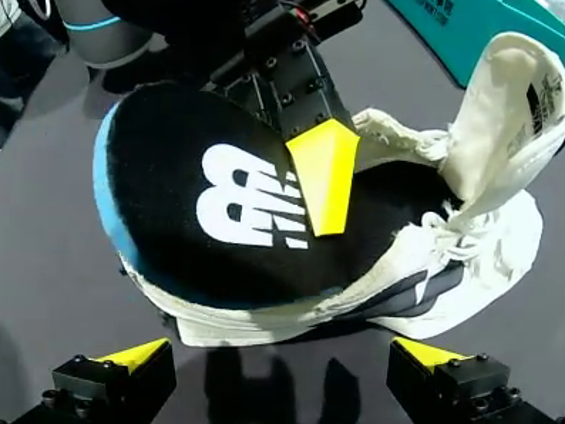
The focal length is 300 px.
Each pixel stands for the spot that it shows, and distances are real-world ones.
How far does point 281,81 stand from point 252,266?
0.078 meters

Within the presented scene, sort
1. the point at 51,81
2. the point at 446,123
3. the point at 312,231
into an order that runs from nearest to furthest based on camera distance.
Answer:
the point at 312,231 < the point at 446,123 < the point at 51,81

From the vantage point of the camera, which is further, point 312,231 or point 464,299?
point 464,299

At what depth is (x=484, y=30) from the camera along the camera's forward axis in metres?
0.249

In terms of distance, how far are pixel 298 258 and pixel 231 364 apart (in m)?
0.122

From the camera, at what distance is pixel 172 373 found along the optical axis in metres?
0.104

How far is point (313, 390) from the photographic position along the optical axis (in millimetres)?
165

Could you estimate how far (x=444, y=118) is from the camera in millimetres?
291

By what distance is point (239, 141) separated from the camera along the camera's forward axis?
82 mm

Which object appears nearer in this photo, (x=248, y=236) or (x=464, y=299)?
(x=248, y=236)

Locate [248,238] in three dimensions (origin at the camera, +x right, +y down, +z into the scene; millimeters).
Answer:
(-9, 6, 75)

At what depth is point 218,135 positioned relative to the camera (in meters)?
0.074

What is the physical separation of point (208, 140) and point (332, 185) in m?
0.047

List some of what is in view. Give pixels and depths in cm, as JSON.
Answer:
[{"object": "insole", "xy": [211, 194], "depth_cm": 6.7}]

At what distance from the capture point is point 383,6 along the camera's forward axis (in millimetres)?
447

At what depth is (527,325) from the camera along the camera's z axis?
0.181 meters

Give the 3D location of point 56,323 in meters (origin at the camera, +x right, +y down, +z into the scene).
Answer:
(-0.178, 0.084, 0.176)

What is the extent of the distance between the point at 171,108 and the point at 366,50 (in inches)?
14.61
